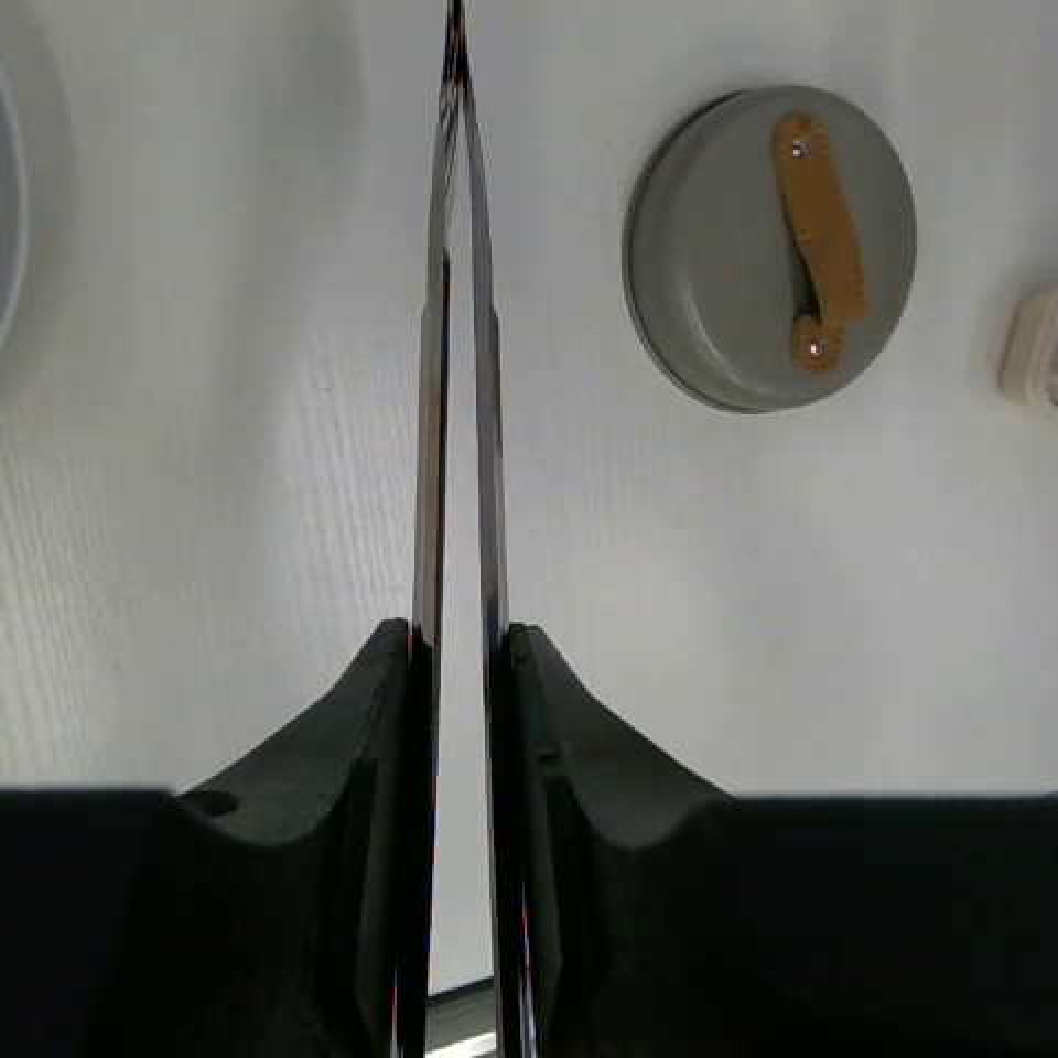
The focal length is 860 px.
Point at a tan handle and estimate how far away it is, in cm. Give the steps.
Pixel: (825, 236)
Opposite edges: (811, 118), (834, 366)
Apparent size = √((834 − 811)² + (366 − 118)²) = 249 px
Real size ≈ 8.0 cm
Distance from the camera = focal length × real size / apparent size = 860 × 8.0 / 249 = 27.6 cm
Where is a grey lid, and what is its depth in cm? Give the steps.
Pixel: (713, 265)
Opposite edges: (750, 93), (790, 405)
Apparent size = √((790 − 750)² + (405 − 93)²) = 315 px
Real size ≈ 10.2 cm
Distance from the camera = focal length × real size / apparent size = 860 × 10.2 / 315 = 27.8 cm
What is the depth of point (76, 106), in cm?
23.2
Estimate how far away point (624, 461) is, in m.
0.30
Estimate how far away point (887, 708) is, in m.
0.37
